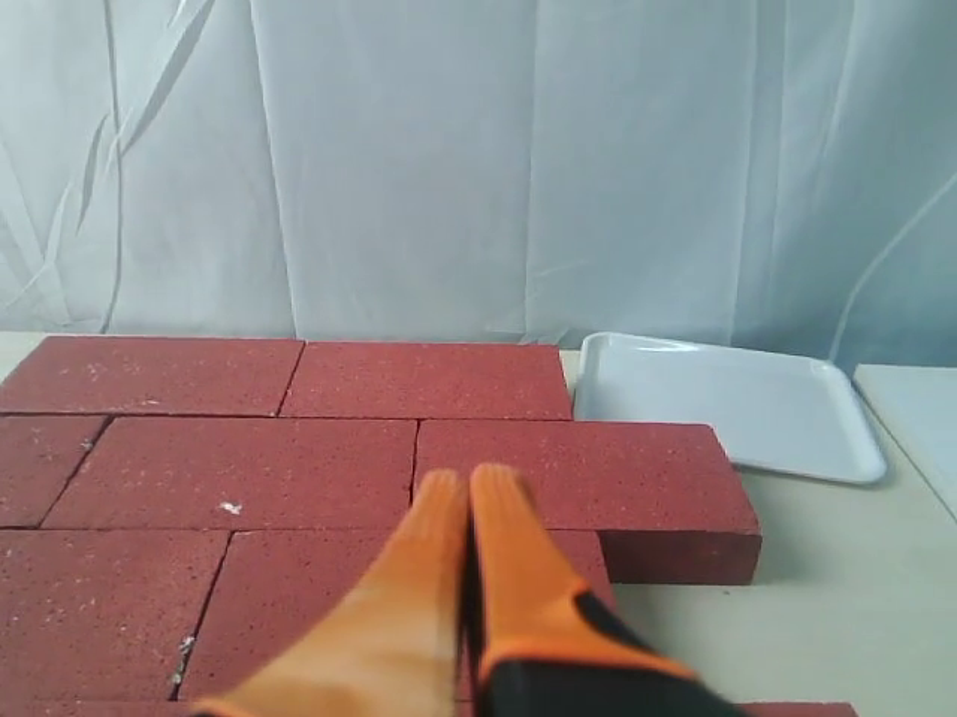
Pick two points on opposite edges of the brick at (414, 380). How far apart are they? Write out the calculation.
True span ≈ 23.4 cm
Opposite edges: (294, 379), (564, 382)
Span in the image = sqrt((564 - 294)^2 + (382 - 379)^2) = 270 px
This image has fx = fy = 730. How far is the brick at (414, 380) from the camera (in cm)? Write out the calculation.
Distance from the camera = focal length * true span / span in the image = 730 * 23.4 / 270 = 63.3 cm
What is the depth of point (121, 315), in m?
0.807
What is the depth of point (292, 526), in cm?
48.4
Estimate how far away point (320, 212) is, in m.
0.742
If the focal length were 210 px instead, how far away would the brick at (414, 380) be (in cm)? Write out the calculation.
Distance from the camera = focal length * true span / span in the image = 210 * 23.4 / 270 = 18.2 cm
